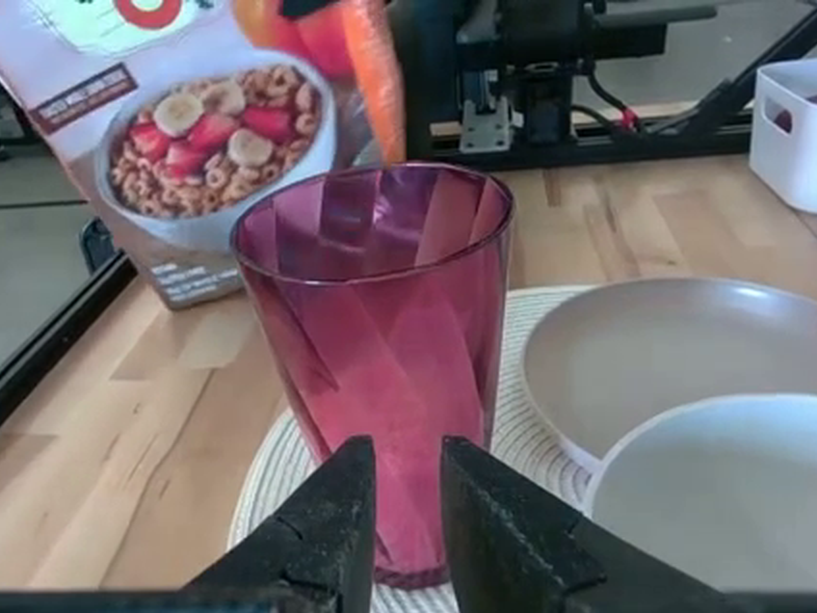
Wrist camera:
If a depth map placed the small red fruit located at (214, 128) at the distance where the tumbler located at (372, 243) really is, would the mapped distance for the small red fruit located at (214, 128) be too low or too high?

Too low

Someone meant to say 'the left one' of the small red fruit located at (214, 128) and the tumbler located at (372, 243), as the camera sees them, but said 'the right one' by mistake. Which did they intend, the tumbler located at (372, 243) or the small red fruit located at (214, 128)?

The small red fruit

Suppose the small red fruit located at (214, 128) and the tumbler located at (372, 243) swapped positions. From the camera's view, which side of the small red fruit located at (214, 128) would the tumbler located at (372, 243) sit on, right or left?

Left

